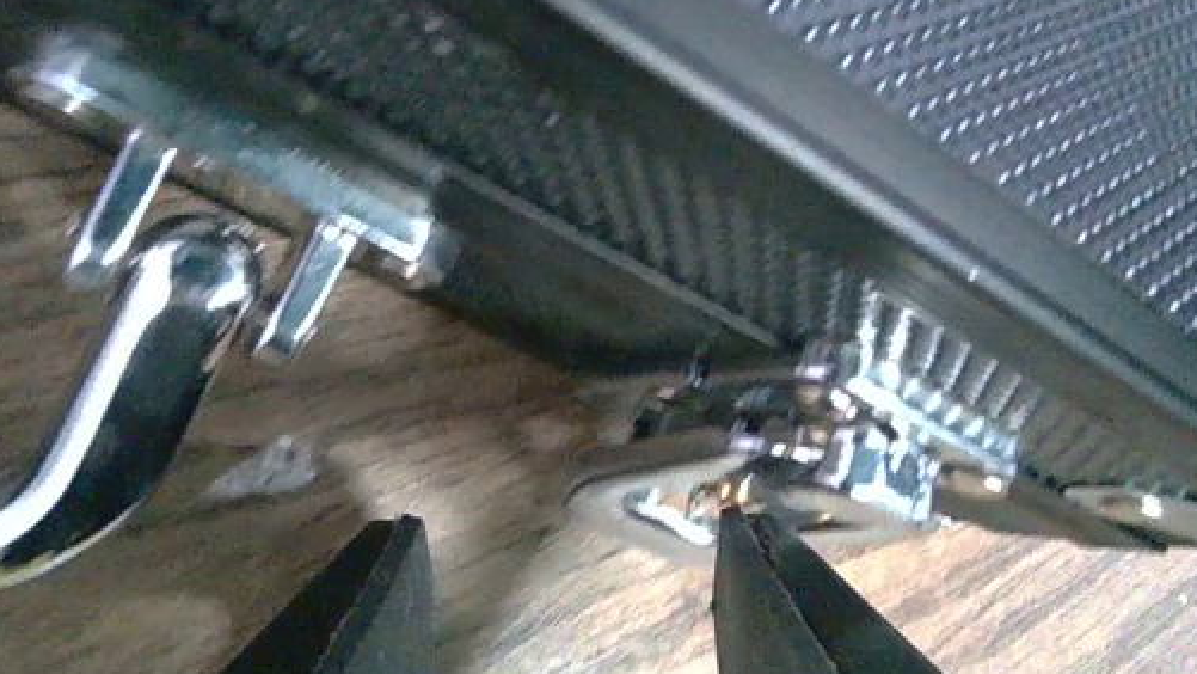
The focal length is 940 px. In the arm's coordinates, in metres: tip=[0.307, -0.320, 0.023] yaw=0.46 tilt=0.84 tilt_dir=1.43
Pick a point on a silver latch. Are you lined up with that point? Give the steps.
Silver latch: at (844, 429)
Where the gripper would land if lowered straight down: (514, 562)
Error right in the image: about 0.006 m
Error up in the image: about 0.014 m
Image right, in the arm's axes = (cos(yaw), sin(yaw)) = (cos(0.46), sin(0.46)) = (0.896, 0.444)
Image up, in the arm's axes = (-sin(yaw), cos(yaw)) = (-0.444, 0.896)
Move = error right * image right + error up * image up = 0.006 * (0.896, 0.444) + 0.014 * (-0.444, 0.896) = (-0.001, 0.015) m
Target = tip + move = (0.307, -0.320) + (-0.001, 0.015) = (0.306, -0.305) m
Length of the move = sqrt((-0.001)^2 + 0.015^2) = 0.015 m
Lined up (within 0.02 m)? 0.015 < 0.02, so yes
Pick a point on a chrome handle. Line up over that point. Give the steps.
Chrome handle: at (82, 417)
Where the gripper would land if lowered straight down: (514, 562)
Error right in the image: about -0.047 m
Error up in the image: about 0.015 m
Image right, in the arm's axes = (cos(yaw), sin(yaw)) = (cos(0.46), sin(0.46)) = (0.896, 0.444)
Image up, in the arm's axes = (-sin(yaw), cos(yaw)) = (-0.444, 0.896)
Move = error right * image right + error up * image up = -0.047 * (0.896, 0.444) + 0.015 * (-0.444, 0.896) = (-0.049, -0.007) m
Target = tip + move = (0.307, -0.320) + (-0.049, -0.007) = (0.258, -0.327) m
Length of the move = sqrt((-0.049)^2 + (-0.007)^2) = 0.049 m
Already lined up (within 0.02 m)? 0.049 >= 0.02, so no
